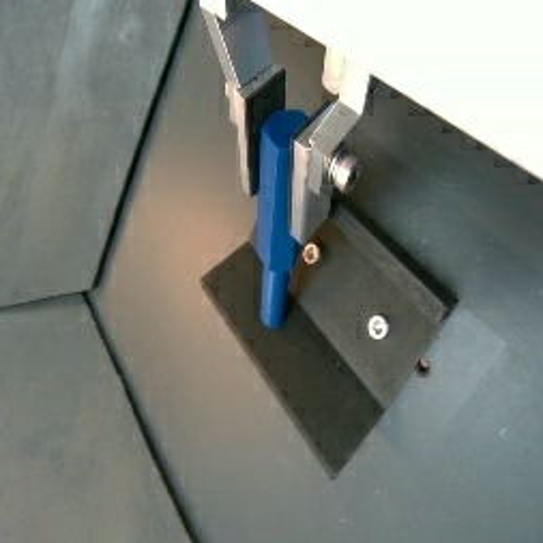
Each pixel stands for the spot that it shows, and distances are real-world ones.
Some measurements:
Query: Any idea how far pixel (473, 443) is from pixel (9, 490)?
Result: ~354 mm
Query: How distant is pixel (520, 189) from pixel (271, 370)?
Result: Best guess: 139 mm.
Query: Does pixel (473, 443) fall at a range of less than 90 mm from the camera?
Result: no
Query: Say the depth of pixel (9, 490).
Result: 282 mm, roughly.
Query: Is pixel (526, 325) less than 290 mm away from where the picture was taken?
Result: yes
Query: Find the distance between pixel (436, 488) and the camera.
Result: I'd say 174 mm.
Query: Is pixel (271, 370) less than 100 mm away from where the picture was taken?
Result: no
